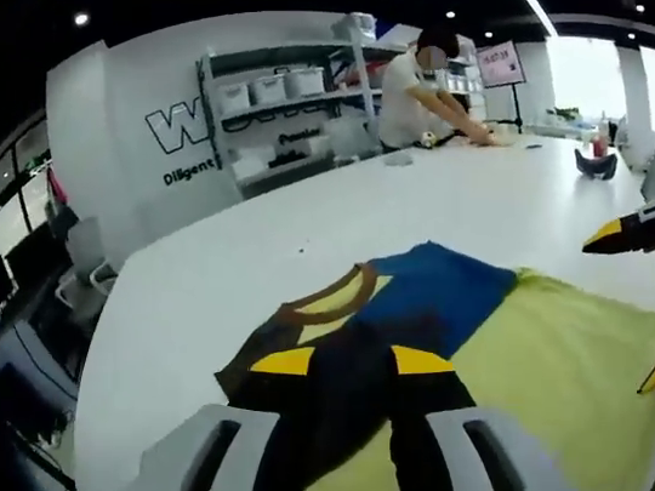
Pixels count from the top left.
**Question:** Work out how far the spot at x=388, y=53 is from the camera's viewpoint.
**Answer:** Looks like 246.6 cm.

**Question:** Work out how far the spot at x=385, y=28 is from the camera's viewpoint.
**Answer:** Looks like 294.8 cm.

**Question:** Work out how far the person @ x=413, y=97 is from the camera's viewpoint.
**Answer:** Looks like 120.6 cm.

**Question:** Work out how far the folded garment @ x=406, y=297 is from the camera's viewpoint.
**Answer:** Looks like 27.8 cm.

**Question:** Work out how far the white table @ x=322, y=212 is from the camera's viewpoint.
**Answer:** Looks like 62.4 cm.

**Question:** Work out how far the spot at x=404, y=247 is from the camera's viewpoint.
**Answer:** Looks like 38.5 cm.

